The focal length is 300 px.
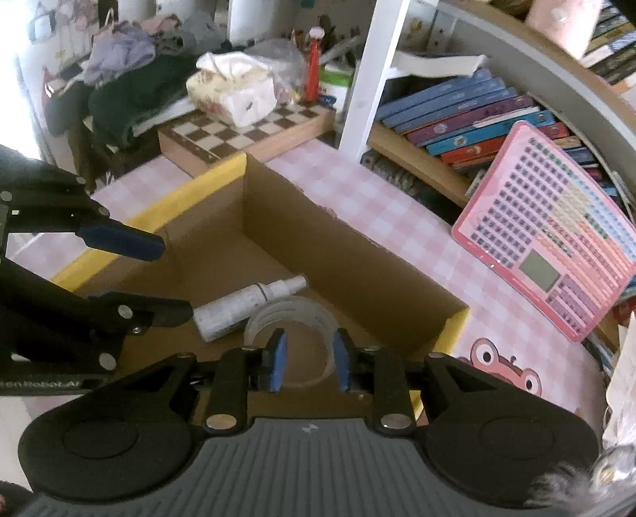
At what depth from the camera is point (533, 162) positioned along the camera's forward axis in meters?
0.312

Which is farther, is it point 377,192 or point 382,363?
point 377,192

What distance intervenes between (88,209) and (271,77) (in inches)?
14.49

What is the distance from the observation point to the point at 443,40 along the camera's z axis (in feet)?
1.473

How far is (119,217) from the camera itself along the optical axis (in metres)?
0.339

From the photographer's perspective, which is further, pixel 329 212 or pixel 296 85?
pixel 296 85

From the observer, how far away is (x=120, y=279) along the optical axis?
215 mm

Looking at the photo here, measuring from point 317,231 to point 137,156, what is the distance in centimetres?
35.5

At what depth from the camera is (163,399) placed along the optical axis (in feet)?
0.198

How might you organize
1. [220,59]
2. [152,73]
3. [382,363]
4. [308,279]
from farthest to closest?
1. [152,73]
2. [220,59]
3. [308,279]
4. [382,363]

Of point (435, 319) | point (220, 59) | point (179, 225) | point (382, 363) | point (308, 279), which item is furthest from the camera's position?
point (220, 59)

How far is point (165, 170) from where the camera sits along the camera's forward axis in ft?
1.320

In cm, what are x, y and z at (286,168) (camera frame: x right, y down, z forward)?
(-3.5, -14.8, 44.2)

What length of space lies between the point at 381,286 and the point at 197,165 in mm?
292

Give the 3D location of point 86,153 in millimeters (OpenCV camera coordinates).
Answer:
(-517, -258, 509)

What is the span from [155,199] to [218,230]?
0.483 feet

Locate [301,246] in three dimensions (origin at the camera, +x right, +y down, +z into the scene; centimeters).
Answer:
(-0.7, -1.7, 28.7)

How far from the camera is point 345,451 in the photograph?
46mm

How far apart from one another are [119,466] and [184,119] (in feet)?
1.614

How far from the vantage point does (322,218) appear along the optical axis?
0.799 ft

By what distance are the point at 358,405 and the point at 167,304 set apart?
0.674 feet

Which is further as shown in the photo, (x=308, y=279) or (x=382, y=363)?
(x=308, y=279)

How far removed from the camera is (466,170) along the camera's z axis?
1.450ft
